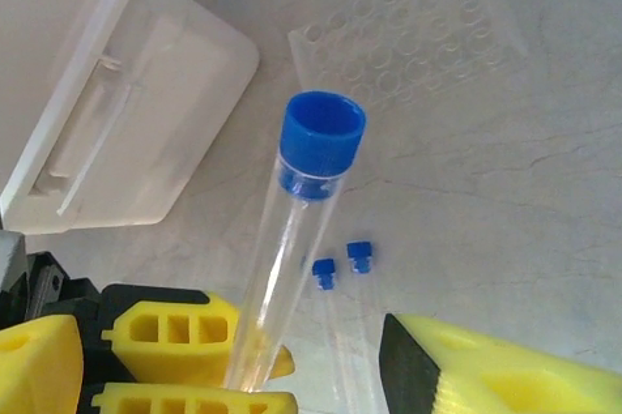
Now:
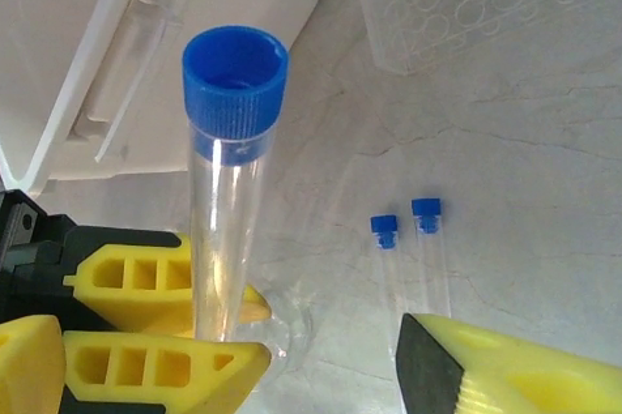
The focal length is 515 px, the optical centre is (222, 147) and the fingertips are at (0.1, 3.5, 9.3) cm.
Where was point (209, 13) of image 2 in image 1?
[165, 79]
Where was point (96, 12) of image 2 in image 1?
[64, 76]
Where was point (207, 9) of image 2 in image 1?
[163, 75]
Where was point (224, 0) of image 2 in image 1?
[178, 67]
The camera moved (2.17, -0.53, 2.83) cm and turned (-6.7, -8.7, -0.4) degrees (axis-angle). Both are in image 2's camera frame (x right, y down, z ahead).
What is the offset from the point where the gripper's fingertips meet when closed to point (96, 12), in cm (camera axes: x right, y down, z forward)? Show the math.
Match in image 1: (64, 76)
Lens distortion: small
Without the rotation = (64, 76) rotated by (6.7, 8.7, 0.4) degrees = (145, 16)
Shift in x = 145 − 96 = 49 px
Pixels from centre = 145 − 222 = -77 px
Depth = (focal length × move right − pixels from centre × move ahead) ÷ shift = (515 × 2.17 − (-77) × 2.83) ÷ 49 = (1117.55 − (-217.91)) ÷ 49 = 1335.46 ÷ 49 = 27.3 cm
Right of the camera = (x − centre x) × depth ÷ focal length = (96 − 222) × 27.3 ÷ 515 = -6.7 cm
Down from the camera = (y − centre y) × depth ÷ focal length = (12 − 147) × 27.3 ÷ 515 = -7.2 cm
Offset = (right, down, depth) − fingertips = (-6.7, -7.2, 27.3) − (0.1, 3.5, 9.3) = (-6.8, -10.7, 18.0) cm
If I closed now, would that point be between the fingertips? no
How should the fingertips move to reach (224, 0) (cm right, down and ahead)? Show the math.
Match in image 1: (178, 67)
Lens distortion: small
Without the rotation = (178, 67) rotated by (6.7, 8.7, 0.4) degrees = (257, 4)
Shift in x = 257 − 224 = 33 px
Pixels from centre = 257 − 222 = 35 px
Depth = (focal length × move right − pixels from centre × move ahead) ÷ shift = (515 × 2.17 − 35 × 2.83) ÷ 33 = (1117.55 − 99.05) ÷ 33 = 1018.5 ÷ 33 = 30.9 cm
Right of the camera = (x − centre x) × depth ÷ focal length = (224 − 222) × 30.9 ÷ 515 = 0.1 cm
Down from the camera = (y − centre y) × depth ÷ focal length = (0 − 147) × 30.9 ÷ 515 = -8.8 cm
Offset = (right, down, depth) − fingertips = (0.1, -8.8, 30.9) − (0.1, 3.5, 9.3) = (0.0, -12.3, 21.6) cm
If I closed now, would that point be between the fingertips? no
